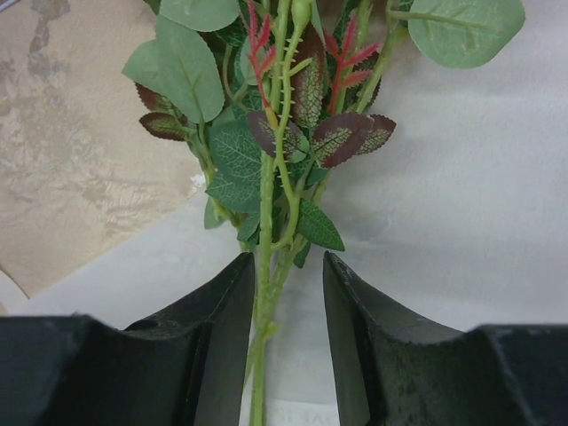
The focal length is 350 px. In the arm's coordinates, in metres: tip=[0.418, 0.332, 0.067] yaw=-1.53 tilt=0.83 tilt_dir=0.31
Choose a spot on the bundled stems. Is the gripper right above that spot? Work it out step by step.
Bundled stems: pixel (266, 222)
Spot straight below the gripper: (303, 250)
Gap right in the picture ≈ -0.015 m
Gap up in the picture ≈ 0.015 m
Picture right, in the arm's axes = (cos(yaw), sin(yaw)) = (cos(-1.53), sin(-1.53)) = (0.041, -0.999)
Picture up, in the arm's axes = (-sin(yaw), cos(yaw)) = (0.999, 0.041)
Move = gap right · picture right + gap up · picture up = -0.015 · (0.041, -0.999) + 0.015 · (0.999, 0.041) = (0.014, 0.016) m
Target = tip + move = (0.418, 0.332) + (0.014, 0.016) = (0.432, 0.348) m
Distance to move = √(0.014² + 0.016²) = 0.021 m
Lined up (within 0.02 m)? 0.021 ≥ 0.02, so no
